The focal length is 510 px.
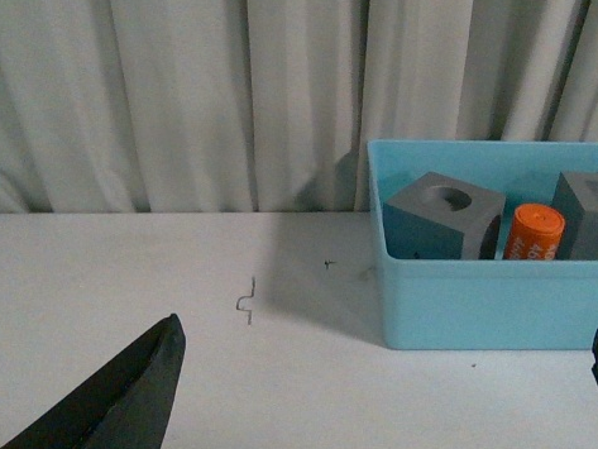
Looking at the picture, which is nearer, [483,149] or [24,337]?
[24,337]

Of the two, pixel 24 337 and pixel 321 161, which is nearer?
pixel 24 337

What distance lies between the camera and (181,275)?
53.9 centimetres

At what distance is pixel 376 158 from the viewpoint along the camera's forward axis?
563 mm

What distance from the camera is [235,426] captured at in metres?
0.383

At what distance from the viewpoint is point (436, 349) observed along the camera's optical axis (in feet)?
1.433

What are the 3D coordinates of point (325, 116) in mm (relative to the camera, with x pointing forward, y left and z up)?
(560, -30, 120)

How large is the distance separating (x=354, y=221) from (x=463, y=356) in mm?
231

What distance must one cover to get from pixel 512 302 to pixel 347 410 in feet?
0.517

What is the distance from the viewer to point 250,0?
0.484 meters

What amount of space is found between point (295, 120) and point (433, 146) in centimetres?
15.7

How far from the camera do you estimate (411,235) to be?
18.68 inches

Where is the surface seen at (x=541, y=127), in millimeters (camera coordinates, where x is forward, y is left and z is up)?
(573, -286, 115)

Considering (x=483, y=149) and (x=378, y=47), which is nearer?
(x=378, y=47)

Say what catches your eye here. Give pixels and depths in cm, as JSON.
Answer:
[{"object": "box", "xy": [535, 299], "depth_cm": 39.4}]

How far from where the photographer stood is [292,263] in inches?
21.59

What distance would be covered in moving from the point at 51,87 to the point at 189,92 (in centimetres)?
14.1

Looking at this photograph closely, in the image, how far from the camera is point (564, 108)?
0.552 meters
